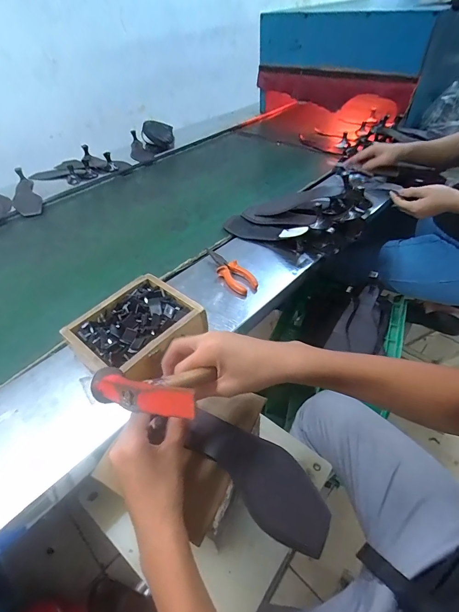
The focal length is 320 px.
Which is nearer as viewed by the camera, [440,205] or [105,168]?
[440,205]

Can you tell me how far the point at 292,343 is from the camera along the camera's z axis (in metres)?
0.366

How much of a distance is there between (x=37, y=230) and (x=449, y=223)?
104.1 cm

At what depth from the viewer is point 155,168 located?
1164mm

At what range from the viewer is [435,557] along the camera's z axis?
0.402m

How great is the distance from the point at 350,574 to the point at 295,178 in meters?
1.223

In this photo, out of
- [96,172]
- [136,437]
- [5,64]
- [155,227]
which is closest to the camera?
[136,437]

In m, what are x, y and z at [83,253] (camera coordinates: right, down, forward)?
(-0.346, -0.125, 0.760)

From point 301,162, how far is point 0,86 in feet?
5.150

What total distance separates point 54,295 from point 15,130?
1.533 meters

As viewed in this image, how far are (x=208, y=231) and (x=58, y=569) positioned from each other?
3.654 feet

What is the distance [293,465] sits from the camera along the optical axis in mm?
388

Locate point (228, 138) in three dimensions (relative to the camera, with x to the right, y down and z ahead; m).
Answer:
(-0.003, -0.705, 1.346)

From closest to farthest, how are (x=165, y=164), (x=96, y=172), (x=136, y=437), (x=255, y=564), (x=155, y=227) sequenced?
1. (x=136, y=437)
2. (x=255, y=564)
3. (x=155, y=227)
4. (x=96, y=172)
5. (x=165, y=164)

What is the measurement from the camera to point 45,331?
0.621m

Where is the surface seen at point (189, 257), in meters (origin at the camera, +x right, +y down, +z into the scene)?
(-0.097, -0.118, 0.777)

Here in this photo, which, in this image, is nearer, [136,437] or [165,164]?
[136,437]

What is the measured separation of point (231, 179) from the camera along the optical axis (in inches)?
40.43

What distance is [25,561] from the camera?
0.940m

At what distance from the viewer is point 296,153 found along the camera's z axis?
1.195 metres

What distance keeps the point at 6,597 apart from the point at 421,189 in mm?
1427

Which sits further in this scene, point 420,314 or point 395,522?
point 420,314

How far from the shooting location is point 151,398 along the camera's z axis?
26.6cm
